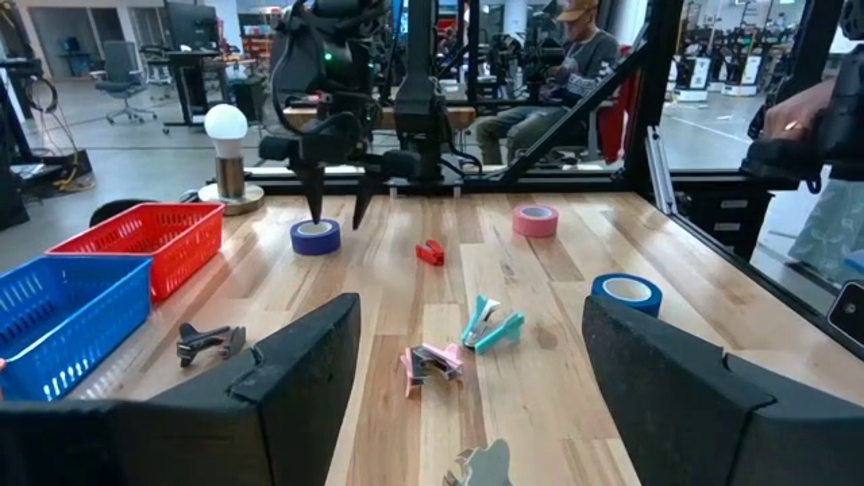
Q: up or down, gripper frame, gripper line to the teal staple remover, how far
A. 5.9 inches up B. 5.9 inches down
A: B.
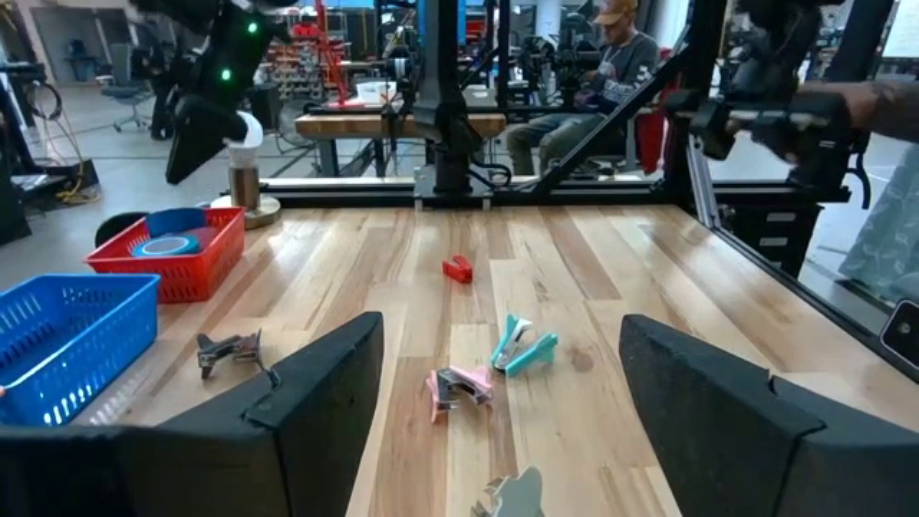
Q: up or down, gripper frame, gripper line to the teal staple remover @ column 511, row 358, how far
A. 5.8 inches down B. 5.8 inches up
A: A.
